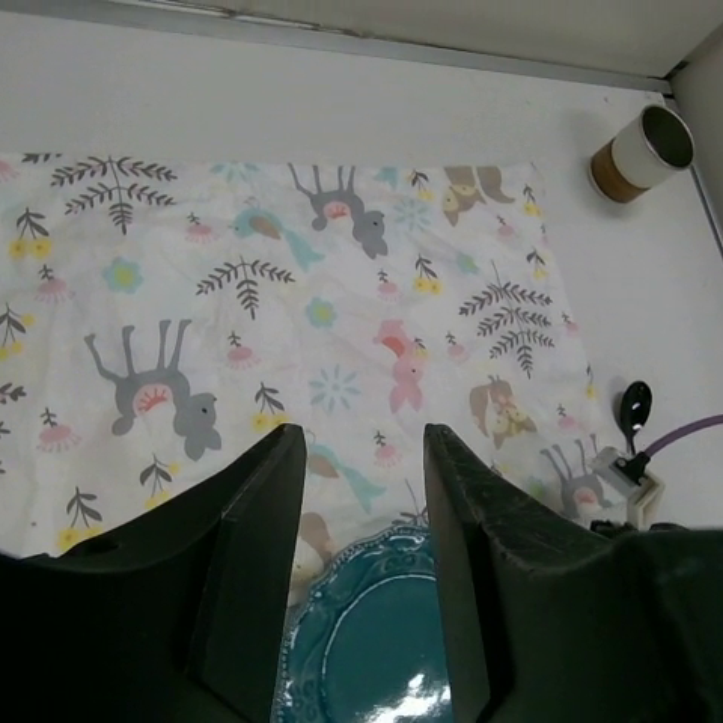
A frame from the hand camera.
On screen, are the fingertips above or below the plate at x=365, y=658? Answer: above
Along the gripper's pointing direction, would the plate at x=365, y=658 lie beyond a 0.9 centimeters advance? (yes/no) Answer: yes
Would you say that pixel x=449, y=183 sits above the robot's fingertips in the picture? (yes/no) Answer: yes
